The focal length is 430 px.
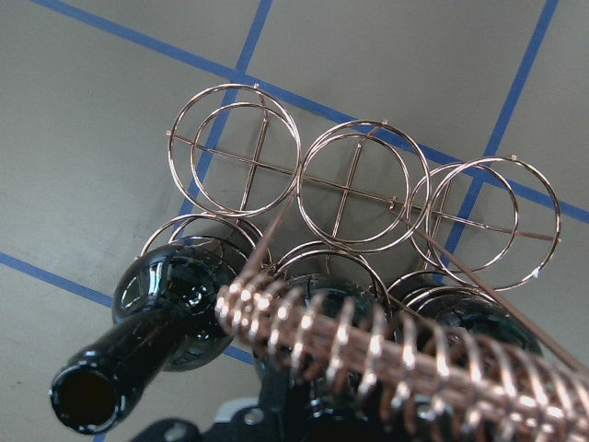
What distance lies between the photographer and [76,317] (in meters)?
0.406

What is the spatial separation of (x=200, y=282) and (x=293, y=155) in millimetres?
191

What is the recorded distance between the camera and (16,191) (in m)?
0.399

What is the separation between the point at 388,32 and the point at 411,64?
0.035 metres

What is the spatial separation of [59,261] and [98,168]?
3.78 inches

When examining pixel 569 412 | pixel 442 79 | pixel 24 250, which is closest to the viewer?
pixel 569 412

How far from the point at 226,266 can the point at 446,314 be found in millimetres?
131

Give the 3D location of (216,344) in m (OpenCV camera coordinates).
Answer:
(-0.046, 0.069, 0.233)

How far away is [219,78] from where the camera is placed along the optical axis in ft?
1.265

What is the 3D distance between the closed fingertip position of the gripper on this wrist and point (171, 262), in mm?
115

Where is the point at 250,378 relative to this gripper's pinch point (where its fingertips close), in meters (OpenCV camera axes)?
(-0.058, 0.092, 0.244)

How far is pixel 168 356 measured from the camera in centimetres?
18.3

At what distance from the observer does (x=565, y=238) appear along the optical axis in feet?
1.258

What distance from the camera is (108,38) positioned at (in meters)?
0.386

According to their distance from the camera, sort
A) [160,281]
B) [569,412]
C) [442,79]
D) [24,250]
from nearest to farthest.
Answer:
1. [569,412]
2. [160,281]
3. [442,79]
4. [24,250]

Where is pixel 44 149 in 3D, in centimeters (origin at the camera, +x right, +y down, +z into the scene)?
(-23.8, -6.4, 39.6)

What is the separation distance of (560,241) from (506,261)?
5.2 cm

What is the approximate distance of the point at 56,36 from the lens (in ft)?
1.273

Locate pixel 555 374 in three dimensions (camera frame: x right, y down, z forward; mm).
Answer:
(64, 39, 107)

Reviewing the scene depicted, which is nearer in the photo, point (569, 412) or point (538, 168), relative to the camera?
point (569, 412)

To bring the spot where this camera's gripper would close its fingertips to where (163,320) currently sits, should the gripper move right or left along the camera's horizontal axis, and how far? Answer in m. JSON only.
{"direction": "left", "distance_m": 0.071}

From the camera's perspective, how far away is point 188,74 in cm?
38.6

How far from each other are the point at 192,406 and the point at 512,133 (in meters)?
0.389

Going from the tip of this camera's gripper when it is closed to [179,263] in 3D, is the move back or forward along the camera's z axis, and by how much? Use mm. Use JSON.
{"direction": "forward", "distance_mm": 72}

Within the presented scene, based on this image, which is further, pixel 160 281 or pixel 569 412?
pixel 160 281

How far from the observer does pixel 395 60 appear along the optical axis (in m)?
0.379

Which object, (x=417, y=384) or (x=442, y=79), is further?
(x=442, y=79)
